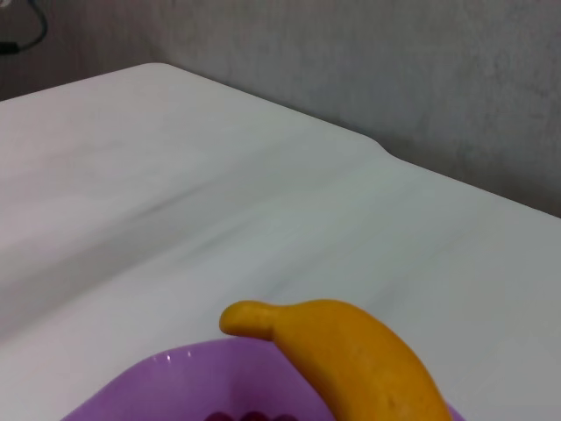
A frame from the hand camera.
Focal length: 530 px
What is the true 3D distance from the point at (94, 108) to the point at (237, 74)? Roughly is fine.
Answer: approx. 7 inches
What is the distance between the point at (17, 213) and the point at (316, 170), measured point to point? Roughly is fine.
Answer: approx. 11 inches
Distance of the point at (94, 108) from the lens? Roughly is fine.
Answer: approx. 26 inches
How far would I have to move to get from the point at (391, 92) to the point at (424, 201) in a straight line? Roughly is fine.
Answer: approx. 6 inches
